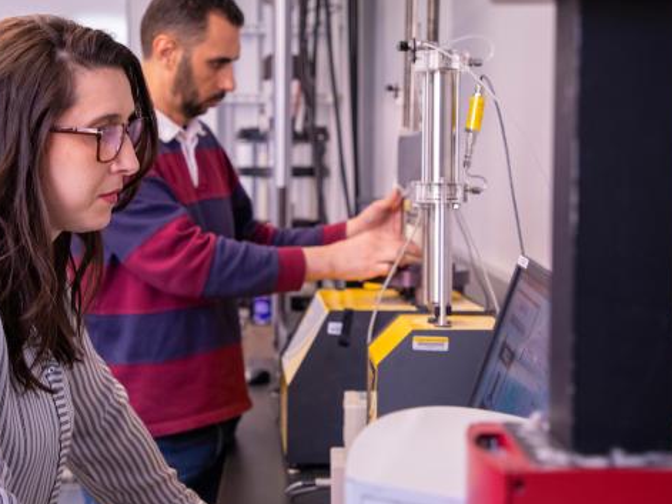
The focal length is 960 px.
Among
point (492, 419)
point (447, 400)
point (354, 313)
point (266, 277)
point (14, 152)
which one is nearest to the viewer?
point (492, 419)

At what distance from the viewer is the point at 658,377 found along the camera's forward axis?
0.56m

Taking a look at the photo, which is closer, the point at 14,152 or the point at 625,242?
the point at 625,242

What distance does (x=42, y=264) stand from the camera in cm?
108

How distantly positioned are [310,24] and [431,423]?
143 inches

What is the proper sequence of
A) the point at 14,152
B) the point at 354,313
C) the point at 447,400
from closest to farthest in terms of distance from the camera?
the point at 14,152 < the point at 447,400 < the point at 354,313

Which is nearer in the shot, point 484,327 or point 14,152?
point 14,152

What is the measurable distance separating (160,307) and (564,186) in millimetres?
1482

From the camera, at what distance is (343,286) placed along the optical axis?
6.82ft

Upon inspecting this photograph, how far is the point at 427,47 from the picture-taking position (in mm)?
1393

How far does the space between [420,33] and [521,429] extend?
5.00ft

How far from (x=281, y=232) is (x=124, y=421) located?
1094 mm

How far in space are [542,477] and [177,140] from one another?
160 centimetres

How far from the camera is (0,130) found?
1066 mm

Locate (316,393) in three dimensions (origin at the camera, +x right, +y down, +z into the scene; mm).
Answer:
(-33, 236, 1610)

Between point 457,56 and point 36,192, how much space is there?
607 mm

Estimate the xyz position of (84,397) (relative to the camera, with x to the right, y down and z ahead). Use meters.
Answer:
(-0.34, 0.20, 1.30)

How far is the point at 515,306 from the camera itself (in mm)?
1238

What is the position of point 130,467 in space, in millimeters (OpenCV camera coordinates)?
(-286, 299, 1339)

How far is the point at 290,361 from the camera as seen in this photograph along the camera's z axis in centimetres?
169

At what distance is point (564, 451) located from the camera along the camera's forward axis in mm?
563

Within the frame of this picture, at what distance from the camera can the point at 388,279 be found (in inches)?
60.2

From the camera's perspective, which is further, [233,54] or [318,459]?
[233,54]
